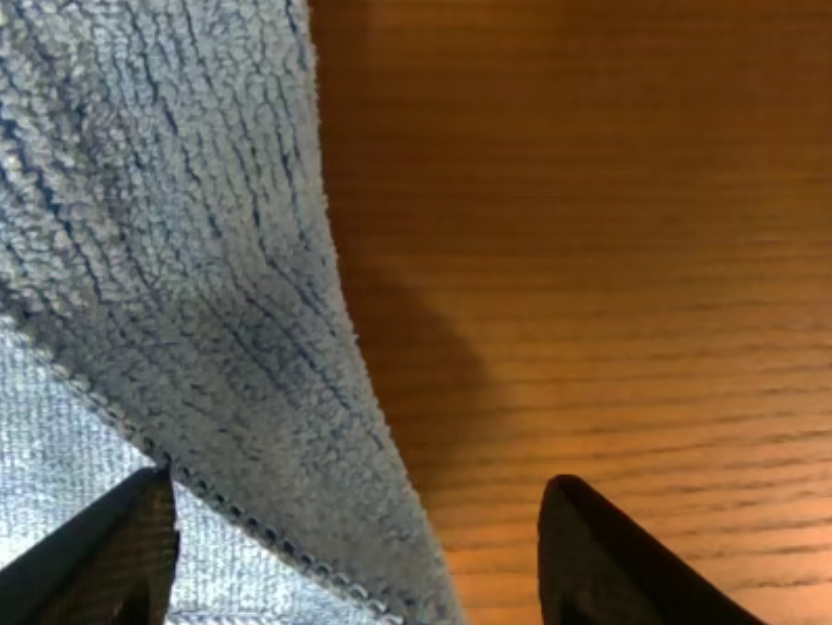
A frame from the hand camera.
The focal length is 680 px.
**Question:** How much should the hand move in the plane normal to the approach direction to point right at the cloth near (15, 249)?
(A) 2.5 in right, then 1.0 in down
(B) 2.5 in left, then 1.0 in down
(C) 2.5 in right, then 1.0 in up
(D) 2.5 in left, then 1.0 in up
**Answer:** D

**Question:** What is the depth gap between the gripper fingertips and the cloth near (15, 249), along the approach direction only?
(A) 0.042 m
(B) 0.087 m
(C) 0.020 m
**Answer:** A

